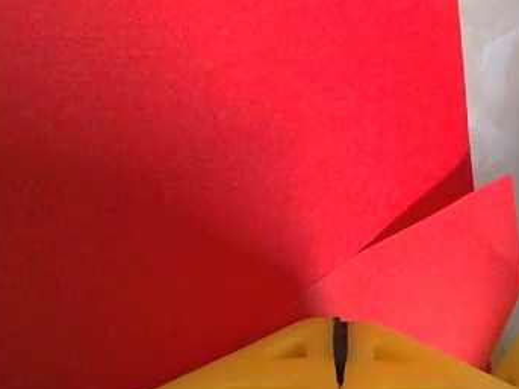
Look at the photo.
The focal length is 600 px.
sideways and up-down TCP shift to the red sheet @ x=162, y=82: Left by 2 centimetres and up by 5 centimetres
